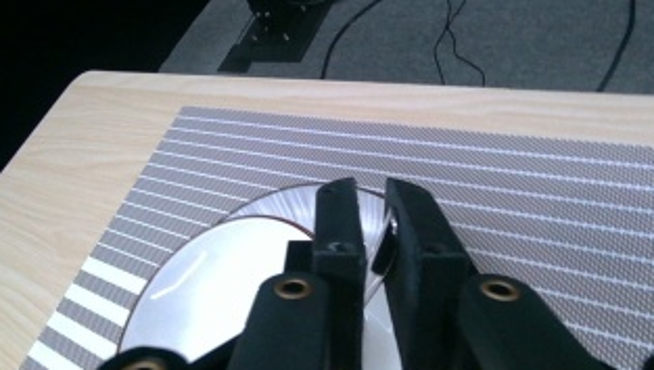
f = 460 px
Which object, the spot at (34, 339) or the spot at (540, 260), has more distance to the camera?

the spot at (34, 339)

How much depth separates the spot at (646, 57) from the spot at (216, 55)? Give it in inches. A rough figure will do. Spell it out.

twenty-four inches

Please estimate how far the spot at (216, 55) lies from the spot at (646, 57). Give it in inches. A rough figure will do. Spell it out.

forty-nine inches

Hey, which is nearer the camera, the spot at (53, 270) or the spot at (458, 7)?

the spot at (53, 270)

Is the gap between the camera and the spot at (473, 7) smaller than 25 inches? True or false?

false

how far away is the spot at (473, 7) from the spot at (53, 270)
Give it in inches. A rough figure will do. Spell it out.

forty-eight inches

Give an estimate of the distance between the spot at (34, 339) and the spot at (458, 7). Give it in inches. A rough figure will do. Spell it out.

forty-nine inches

